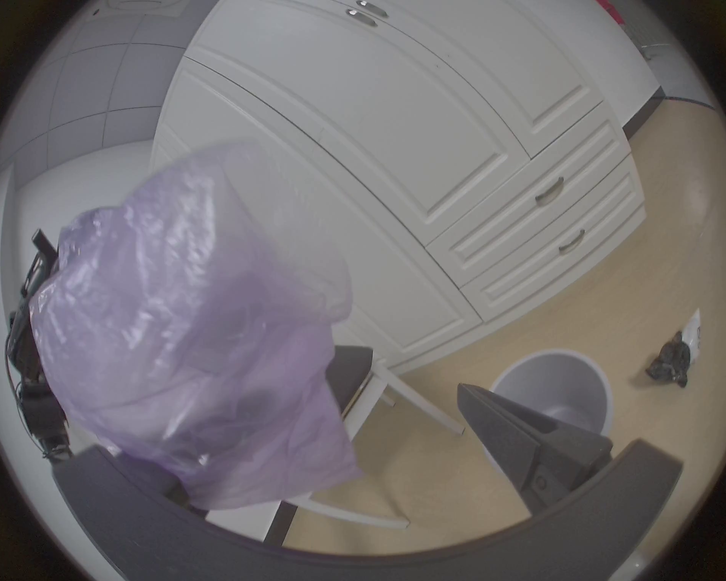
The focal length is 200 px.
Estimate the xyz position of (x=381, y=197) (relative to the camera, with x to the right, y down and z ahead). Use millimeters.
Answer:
(54, -262, 525)

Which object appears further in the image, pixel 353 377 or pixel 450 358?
pixel 450 358

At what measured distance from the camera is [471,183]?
0.443 m

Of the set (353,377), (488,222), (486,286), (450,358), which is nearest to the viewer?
(353,377)

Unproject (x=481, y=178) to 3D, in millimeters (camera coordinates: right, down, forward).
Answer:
(311, -294, 428)

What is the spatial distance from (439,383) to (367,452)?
420 millimetres

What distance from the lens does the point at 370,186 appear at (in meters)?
0.515

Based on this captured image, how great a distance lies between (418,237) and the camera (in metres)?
0.560

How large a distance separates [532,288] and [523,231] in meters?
0.208

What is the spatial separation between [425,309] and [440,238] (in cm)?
26.2

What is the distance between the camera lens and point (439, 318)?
69.2 cm

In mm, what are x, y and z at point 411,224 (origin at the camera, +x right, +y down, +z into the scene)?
(139, -190, 546)

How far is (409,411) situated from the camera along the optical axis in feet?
2.341

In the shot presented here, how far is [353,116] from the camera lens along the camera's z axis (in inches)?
16.53

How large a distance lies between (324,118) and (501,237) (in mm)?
606

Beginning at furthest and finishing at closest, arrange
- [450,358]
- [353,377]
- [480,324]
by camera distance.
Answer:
[450,358] > [480,324] > [353,377]

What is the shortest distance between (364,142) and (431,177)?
0.204 m

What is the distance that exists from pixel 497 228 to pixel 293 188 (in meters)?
0.625

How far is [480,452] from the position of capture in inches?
15.49

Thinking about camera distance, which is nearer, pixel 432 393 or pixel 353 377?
pixel 353 377

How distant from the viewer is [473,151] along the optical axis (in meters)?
0.399

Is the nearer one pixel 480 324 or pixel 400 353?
pixel 480 324

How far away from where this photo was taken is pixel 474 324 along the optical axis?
0.667 m
